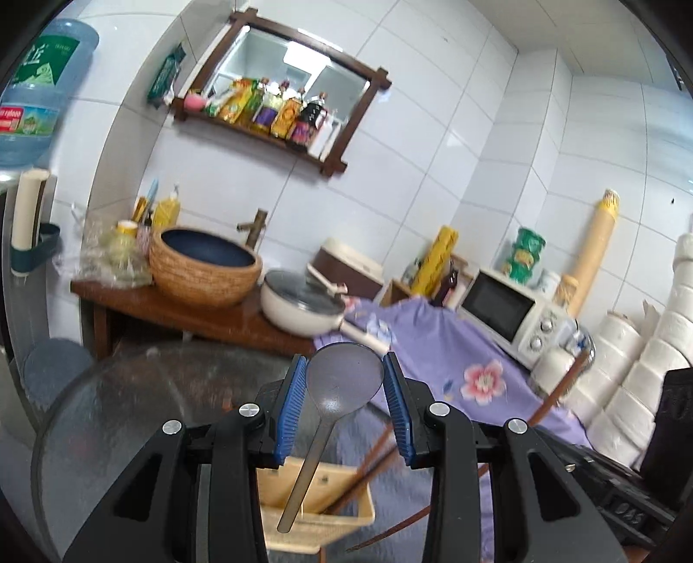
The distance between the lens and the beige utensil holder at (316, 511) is 26.0 centimetres.
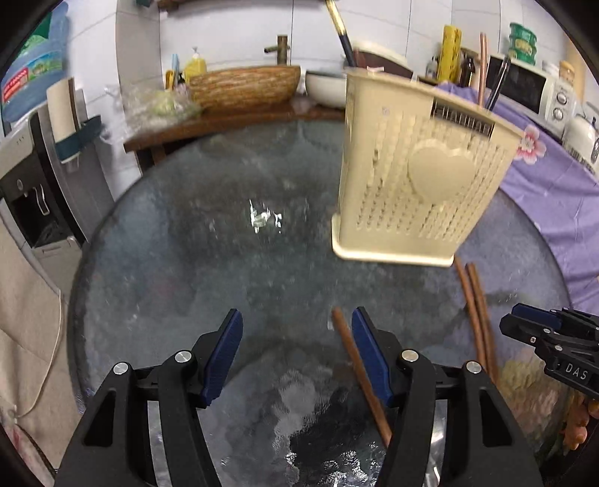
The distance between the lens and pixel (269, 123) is 50.8 centimetres.
